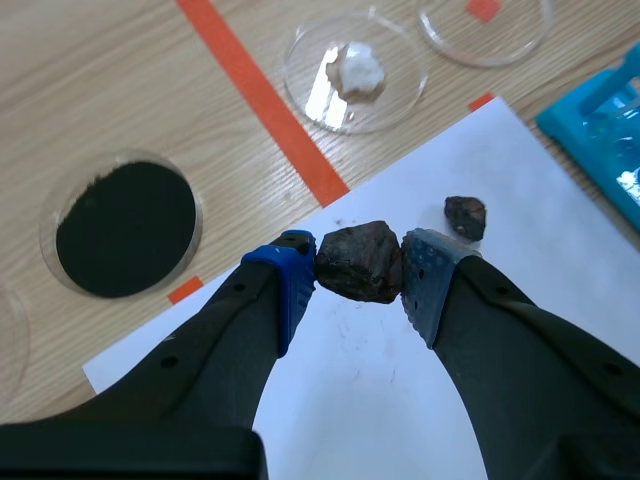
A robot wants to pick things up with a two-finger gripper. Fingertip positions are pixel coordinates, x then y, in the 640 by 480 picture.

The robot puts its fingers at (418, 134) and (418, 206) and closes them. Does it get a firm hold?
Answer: No

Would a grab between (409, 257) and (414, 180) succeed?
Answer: No

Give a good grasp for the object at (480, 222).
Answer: [[429, 190], [493, 255]]

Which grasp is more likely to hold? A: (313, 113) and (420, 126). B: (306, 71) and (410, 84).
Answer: B

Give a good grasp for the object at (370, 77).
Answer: [[320, 73], [397, 74]]

